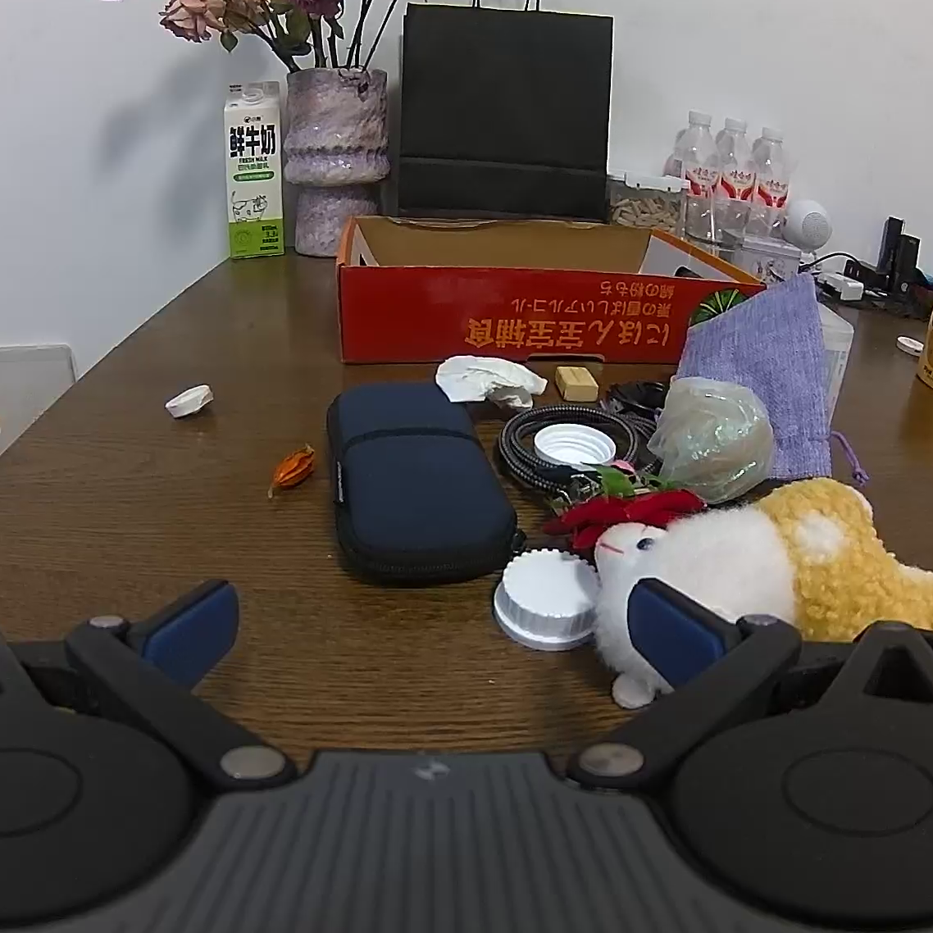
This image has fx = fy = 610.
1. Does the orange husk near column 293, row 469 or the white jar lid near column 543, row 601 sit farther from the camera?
the orange husk
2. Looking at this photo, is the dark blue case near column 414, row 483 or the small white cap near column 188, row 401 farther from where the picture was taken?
the small white cap
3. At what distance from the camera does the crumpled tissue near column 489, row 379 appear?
about 33.2cm
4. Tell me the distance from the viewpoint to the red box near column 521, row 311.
about 41.6cm
